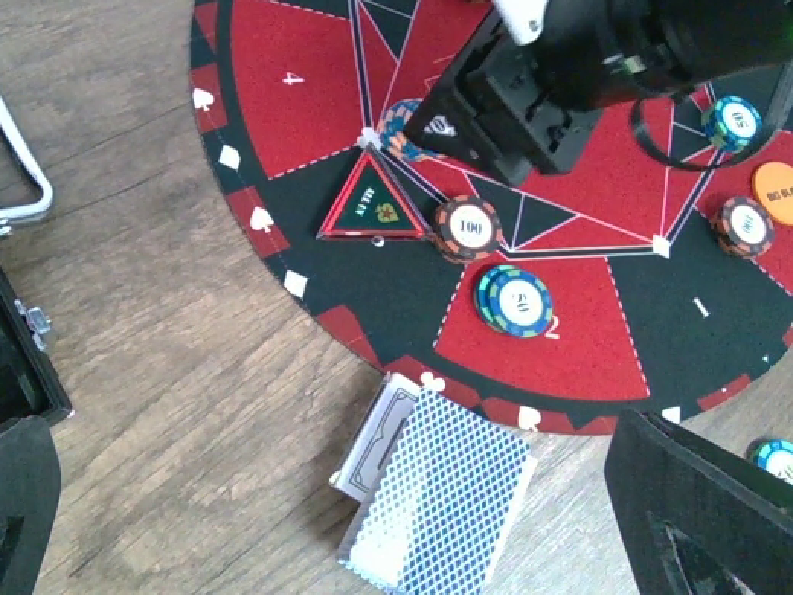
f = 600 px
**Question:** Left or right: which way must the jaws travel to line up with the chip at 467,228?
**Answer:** Right.

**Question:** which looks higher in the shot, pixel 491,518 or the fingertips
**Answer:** The fingertips.

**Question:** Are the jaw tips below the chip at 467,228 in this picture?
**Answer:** Yes.

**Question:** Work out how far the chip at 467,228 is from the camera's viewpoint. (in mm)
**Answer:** 353 millimetres.

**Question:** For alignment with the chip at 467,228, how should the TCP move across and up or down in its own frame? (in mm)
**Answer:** 80 millimetres to the right, then 74 millimetres down.

